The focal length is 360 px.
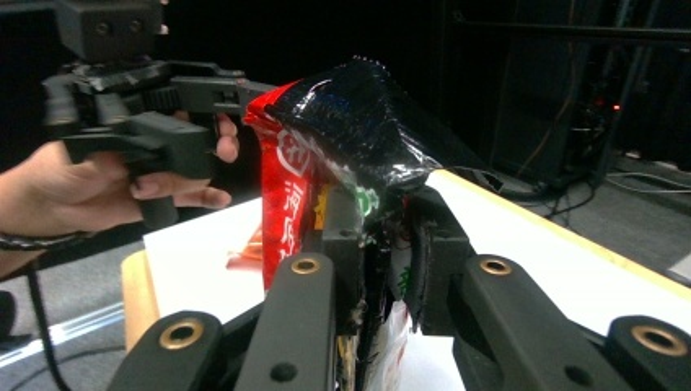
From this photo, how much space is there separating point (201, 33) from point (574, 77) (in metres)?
1.326

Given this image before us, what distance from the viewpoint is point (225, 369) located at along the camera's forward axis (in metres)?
0.060

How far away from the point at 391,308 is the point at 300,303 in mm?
39

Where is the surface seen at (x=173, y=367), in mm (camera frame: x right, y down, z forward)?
(-25, 25, 51)

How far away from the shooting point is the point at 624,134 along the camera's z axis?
1.914 metres

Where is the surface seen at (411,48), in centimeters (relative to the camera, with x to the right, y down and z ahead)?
(28.7, -63.2, 152.0)

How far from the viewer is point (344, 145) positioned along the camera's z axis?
8.9cm

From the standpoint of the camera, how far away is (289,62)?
4.160ft

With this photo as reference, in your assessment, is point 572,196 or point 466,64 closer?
point 466,64

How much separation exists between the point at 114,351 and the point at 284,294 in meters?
1.404

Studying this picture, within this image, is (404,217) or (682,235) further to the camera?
(682,235)

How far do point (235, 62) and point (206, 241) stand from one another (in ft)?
2.701

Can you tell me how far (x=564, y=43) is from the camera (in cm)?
126.6

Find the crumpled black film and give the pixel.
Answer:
(367, 123)

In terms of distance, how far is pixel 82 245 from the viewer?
4.278 feet

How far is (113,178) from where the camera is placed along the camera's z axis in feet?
0.745

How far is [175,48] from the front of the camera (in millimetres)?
1064
